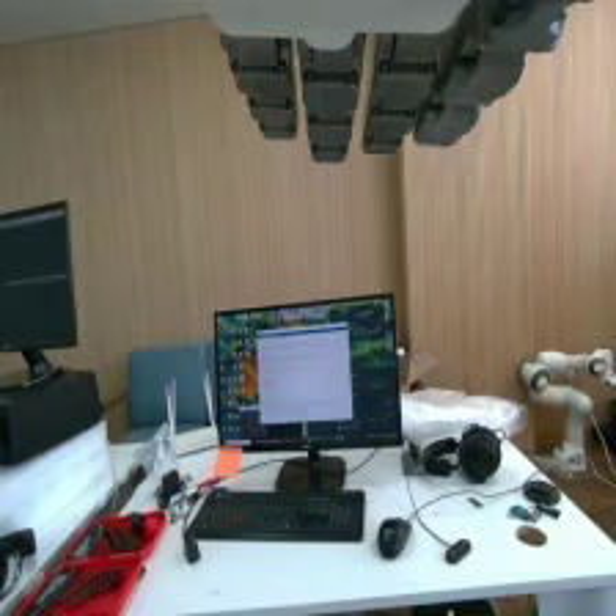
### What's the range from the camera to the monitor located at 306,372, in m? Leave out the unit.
1.114

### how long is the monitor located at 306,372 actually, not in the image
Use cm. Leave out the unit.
53.8

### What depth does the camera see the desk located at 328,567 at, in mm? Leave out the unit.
813

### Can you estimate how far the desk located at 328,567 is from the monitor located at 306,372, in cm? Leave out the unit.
41.5

